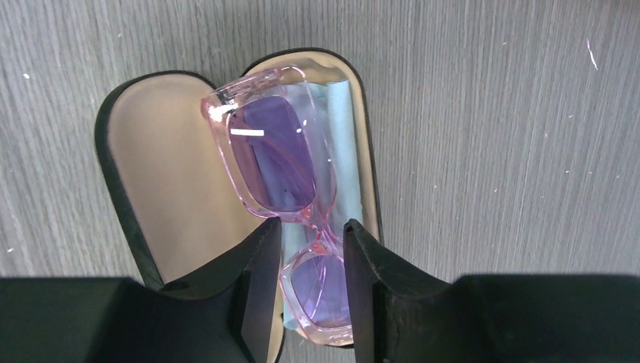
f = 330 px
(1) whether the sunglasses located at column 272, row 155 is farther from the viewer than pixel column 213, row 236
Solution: no
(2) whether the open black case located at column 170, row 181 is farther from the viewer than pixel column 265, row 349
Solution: yes
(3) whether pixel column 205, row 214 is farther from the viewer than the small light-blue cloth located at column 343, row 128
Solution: yes
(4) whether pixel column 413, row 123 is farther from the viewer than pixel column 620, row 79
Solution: no
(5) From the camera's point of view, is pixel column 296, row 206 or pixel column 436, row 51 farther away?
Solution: pixel column 436, row 51
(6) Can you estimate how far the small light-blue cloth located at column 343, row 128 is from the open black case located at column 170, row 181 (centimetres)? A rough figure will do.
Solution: 8 centimeters
